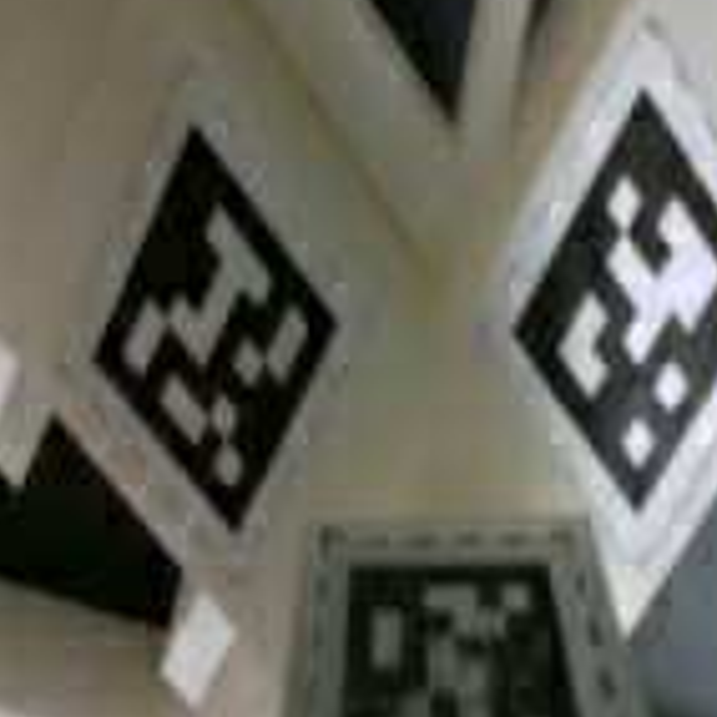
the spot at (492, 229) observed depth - 3.6 inches
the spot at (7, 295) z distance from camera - 3.5 inches
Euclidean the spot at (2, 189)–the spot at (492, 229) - 2.1 inches
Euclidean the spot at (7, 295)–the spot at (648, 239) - 2.7 inches
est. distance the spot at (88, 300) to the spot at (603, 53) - 2.2 inches
